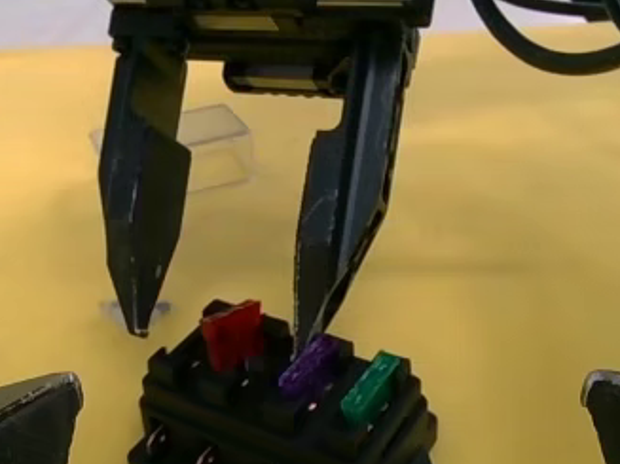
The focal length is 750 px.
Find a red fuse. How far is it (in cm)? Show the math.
Pixel: (232, 332)
Edges: (205, 345), (260, 330)
Apparent span = sqrt((260 - 205)^2 + (345 - 330)^2) = 57 px
Real span: about 1.4 cm
Distance from the camera = focal length * real span / apparent span = 750 * 1.4 / 57 = 18.4 cm
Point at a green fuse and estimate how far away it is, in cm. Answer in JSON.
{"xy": [370, 392], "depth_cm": 16.5}
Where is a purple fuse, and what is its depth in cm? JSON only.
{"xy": [308, 374], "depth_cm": 17.2}
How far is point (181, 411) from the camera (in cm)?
18.1
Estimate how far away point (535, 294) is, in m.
0.245
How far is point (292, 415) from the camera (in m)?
0.166
